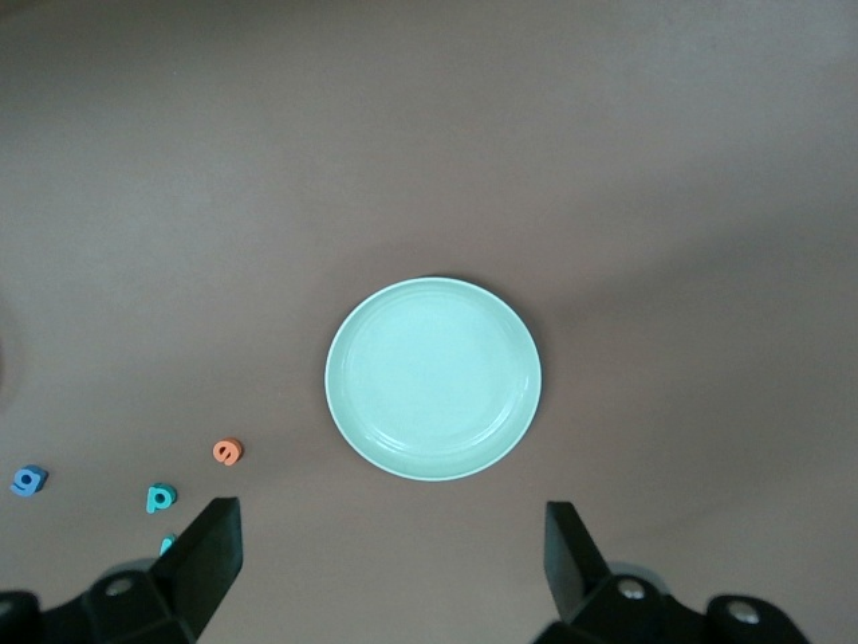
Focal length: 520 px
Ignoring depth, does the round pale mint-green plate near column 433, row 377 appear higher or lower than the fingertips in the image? Higher
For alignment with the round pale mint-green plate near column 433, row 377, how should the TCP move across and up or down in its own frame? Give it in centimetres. Right 1.5 cm; down 3.0 cm
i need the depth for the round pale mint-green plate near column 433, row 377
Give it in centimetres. About 49.8 cm
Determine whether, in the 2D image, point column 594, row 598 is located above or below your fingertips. Below
